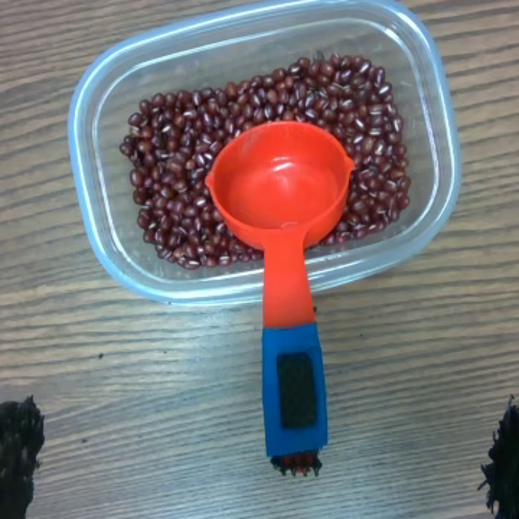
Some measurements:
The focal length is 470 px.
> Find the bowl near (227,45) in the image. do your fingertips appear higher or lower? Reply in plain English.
The fingertips are lower in the image.
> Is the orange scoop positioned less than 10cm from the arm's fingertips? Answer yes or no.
no
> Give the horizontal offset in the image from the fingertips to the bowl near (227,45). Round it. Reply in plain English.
Centering the tool tip on the bowl calls for a sideways translation of 2cm left.
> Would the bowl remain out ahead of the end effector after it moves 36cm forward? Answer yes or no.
no
